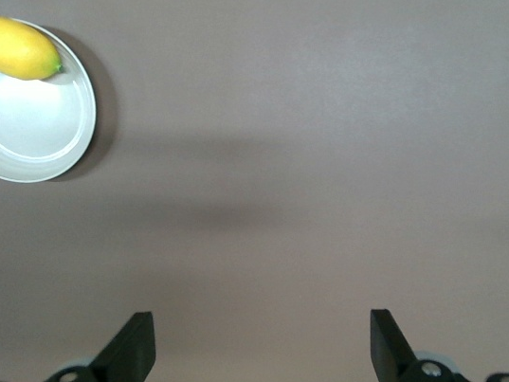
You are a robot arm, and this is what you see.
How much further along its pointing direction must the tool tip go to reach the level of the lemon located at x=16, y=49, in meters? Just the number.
0.263
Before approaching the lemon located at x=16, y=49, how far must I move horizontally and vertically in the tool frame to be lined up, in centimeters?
left by 28.7; up by 17.7
